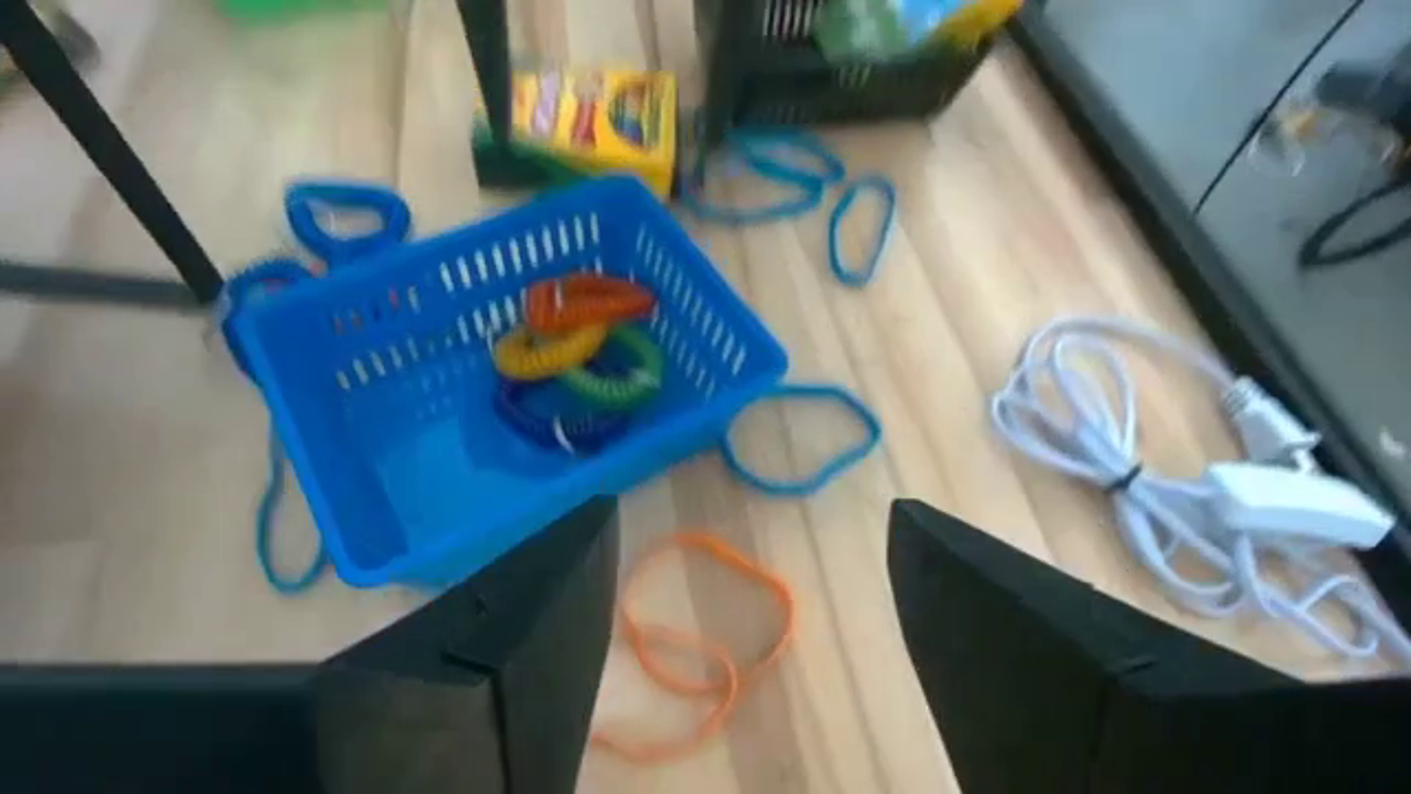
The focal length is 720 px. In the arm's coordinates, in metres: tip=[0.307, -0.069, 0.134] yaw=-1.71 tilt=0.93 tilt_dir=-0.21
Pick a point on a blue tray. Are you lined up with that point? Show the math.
Blue tray: at (433, 488)
Going straight down, the gripper lands at: (689, 704)
Gap right in the image ~ -0.096 m
Gap up in the image ~ 0.072 m
Image right, in the arm's axes = (cos(yaw), sin(yaw)) = (cos(-1.71), sin(-1.71)) = (-0.139, -0.990)
Image up, in the arm's axes = (-sin(yaw), cos(yaw)) = (0.990, -0.139)
Move = gap right * image right + gap up * image up = -0.096 * (-0.139, -0.990) + 0.072 * (0.990, -0.139) = (0.085, 0.085) m
Goal = tip + move = (0.307, -0.069) + (0.085, 0.085) = (0.392, 0.016) m
Distance to move = sqrt(0.085**2 + 0.085**2) = 0.120 m
Lined up (within 0.02 m)? 0.120 >= 0.02, so no
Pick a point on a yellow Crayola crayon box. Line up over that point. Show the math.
Yellow Crayola crayon box: at (596, 113)
Going straight down, the gripper lands at: (689, 704)
Gap right in the image ~ -0.051 m
Gap up in the image ~ 0.269 m
Image right, in the arm's axes = (cos(yaw), sin(yaw)) = (cos(-1.71), sin(-1.71)) = (-0.139, -0.990)
Image up, in the arm's axes = (-sin(yaw), cos(yaw)) = (0.990, -0.139)
Move = gap right * image right + gap up * image up = -0.051 * (-0.139, -0.990) + 0.269 * (0.990, -0.139) = (0.273, 0.013) m
Goal = tip + move = (0.307, -0.069) + (0.273, 0.013) = (0.580, -0.056) m
Distance to move = sqrt(0.273**2 + 0.013**2) = 0.273 m
Lined up to begin with (within 0.02 m)? 0.273 >= 0.02, so no
